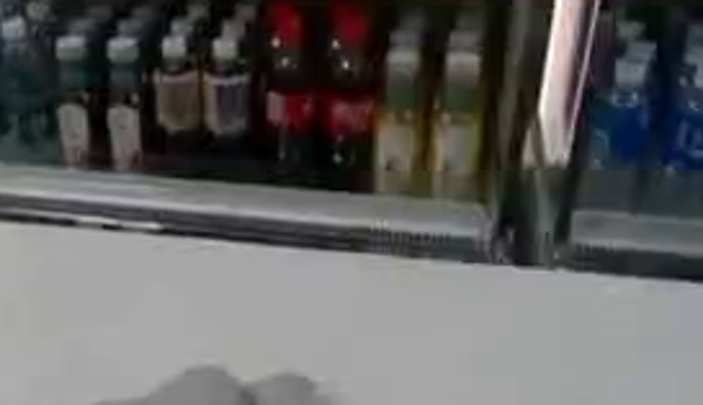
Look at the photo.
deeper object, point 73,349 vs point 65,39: point 65,39
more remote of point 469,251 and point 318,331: point 469,251
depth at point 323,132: 1115 mm
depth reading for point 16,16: 1147 mm
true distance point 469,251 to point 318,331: 830 mm
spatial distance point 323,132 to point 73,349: 866 mm
